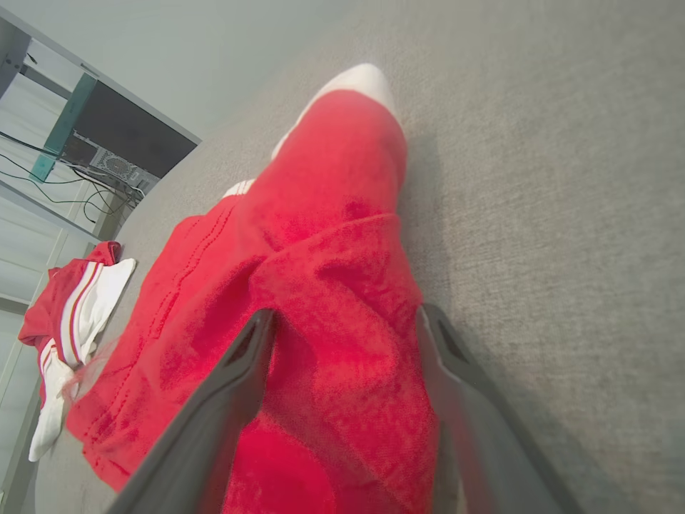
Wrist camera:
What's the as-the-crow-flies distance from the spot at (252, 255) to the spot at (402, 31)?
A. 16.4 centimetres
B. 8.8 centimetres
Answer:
A
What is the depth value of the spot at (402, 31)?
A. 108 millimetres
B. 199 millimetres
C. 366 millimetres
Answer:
B
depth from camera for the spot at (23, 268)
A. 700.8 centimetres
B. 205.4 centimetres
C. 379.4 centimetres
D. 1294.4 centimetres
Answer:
B
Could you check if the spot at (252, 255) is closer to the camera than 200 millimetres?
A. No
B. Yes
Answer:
B
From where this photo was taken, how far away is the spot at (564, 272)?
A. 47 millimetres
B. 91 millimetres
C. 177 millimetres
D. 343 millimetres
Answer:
B
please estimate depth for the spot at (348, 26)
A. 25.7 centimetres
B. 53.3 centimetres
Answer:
A
